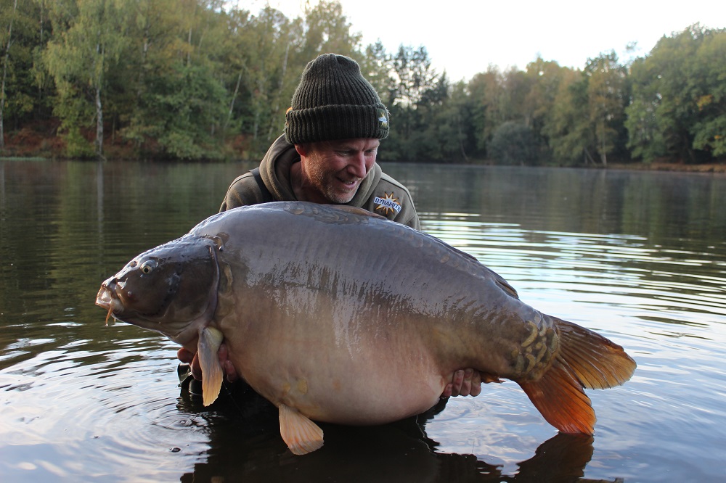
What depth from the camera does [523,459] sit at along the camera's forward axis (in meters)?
3.12

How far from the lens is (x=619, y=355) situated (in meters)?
2.77

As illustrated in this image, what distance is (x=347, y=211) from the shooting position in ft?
9.53

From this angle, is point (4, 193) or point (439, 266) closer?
point (439, 266)

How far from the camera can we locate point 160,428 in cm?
333

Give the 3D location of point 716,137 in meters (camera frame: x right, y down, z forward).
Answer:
(29.29, -8.62, 53.53)

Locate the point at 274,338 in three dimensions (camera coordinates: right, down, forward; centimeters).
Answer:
(-37, 40, 267)

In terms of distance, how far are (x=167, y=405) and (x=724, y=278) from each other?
22.0 feet

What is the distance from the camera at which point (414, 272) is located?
273 centimetres

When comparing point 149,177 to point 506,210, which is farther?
point 149,177

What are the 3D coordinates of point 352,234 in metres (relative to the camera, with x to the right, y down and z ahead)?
(-0.05, -0.03, 2.78)

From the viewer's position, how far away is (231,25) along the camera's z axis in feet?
163

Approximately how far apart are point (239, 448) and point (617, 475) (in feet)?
5.90

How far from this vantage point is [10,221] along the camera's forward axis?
10164 mm

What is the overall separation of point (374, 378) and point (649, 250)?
8.28m

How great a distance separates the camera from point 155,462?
2986 mm

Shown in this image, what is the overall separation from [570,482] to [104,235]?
307 inches

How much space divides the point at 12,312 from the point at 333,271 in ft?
12.4

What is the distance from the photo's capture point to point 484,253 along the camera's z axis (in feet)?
28.6

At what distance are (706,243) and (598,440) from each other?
28.2 ft

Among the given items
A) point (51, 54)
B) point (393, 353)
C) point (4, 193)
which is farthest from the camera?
point (51, 54)

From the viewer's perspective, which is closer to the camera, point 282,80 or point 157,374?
point 157,374

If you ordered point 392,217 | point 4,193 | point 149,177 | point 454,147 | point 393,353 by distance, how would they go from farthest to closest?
point 454,147, point 149,177, point 4,193, point 392,217, point 393,353
